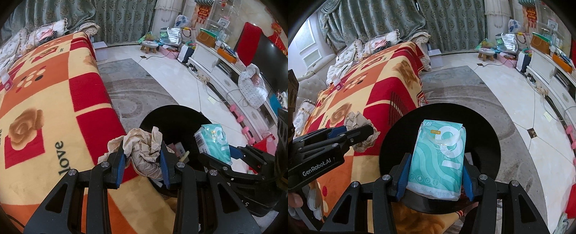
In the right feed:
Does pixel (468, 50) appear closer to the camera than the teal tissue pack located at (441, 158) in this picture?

no

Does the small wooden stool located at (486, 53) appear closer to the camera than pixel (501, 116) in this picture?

no

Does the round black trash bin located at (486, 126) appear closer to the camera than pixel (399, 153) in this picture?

yes

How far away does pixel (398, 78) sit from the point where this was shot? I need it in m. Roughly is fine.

Its depth is about 0.33 metres.

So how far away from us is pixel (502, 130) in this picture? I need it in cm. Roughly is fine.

I'd say 64 centimetres.

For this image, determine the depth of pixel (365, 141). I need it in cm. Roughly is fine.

It's 13 centimetres away.

